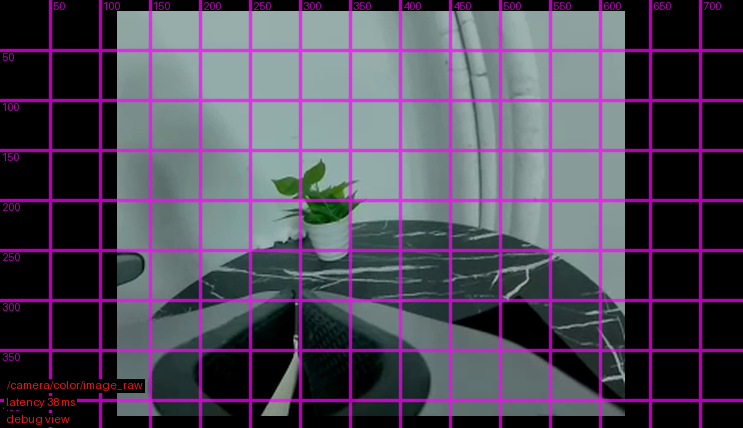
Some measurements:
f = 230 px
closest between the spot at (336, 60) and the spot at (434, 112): the spot at (336, 60)
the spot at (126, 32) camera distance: 0.223 metres
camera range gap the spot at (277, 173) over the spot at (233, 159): 0.093 metres
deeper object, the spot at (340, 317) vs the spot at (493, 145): the spot at (493, 145)
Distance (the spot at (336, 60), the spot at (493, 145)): 0.557 metres
